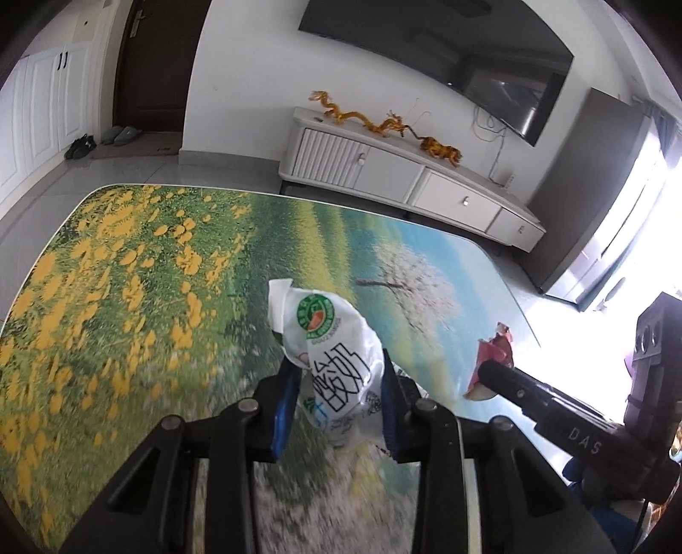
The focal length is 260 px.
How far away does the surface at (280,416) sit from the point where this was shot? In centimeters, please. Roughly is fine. approximately 7 cm
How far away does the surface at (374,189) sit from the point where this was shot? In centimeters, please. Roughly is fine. approximately 118 cm
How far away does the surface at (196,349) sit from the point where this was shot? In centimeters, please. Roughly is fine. approximately 15 cm
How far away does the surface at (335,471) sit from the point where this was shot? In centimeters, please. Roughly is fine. approximately 12 cm
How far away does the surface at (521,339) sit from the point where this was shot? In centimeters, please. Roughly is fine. approximately 26 cm
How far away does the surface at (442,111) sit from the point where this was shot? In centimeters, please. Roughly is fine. approximately 113 cm
